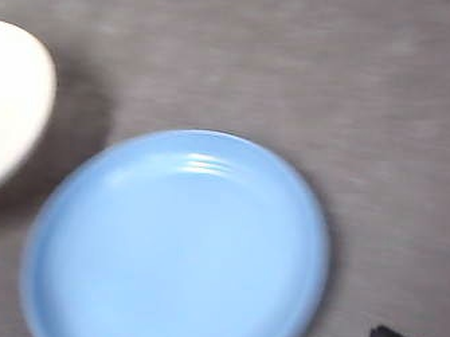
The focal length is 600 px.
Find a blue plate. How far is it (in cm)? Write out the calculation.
Pixel: (175, 270)
Endpoints: (23, 267), (327, 267)
Size in pixels = 327 - 23 = 304 px
Actual size: about 20.3 cm
Distance = focal length * actual size / size in pixels = 600 * 20.3 / 304 = 40.1 cm
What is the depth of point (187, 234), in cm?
43.0
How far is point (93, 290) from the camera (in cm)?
41.8
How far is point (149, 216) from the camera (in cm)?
44.2
